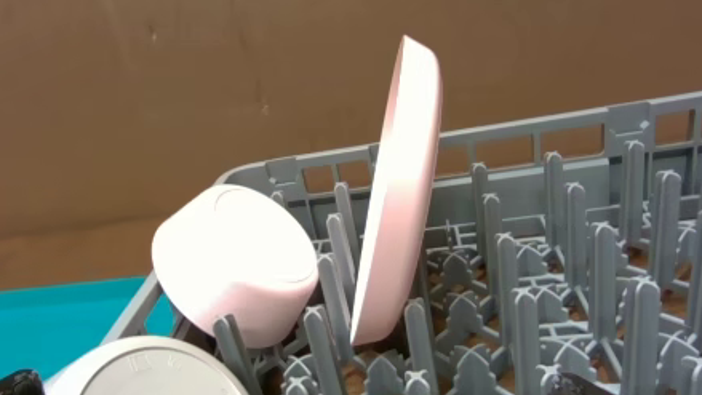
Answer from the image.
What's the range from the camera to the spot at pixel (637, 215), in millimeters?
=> 421 millimeters
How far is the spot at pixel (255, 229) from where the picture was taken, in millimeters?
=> 351 millimeters
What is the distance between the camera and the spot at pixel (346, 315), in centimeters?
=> 33.5 centimeters
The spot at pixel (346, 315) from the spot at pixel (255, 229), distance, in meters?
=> 0.084 meters
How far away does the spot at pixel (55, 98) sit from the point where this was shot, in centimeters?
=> 61.6 centimeters
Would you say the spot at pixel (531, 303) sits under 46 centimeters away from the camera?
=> Yes
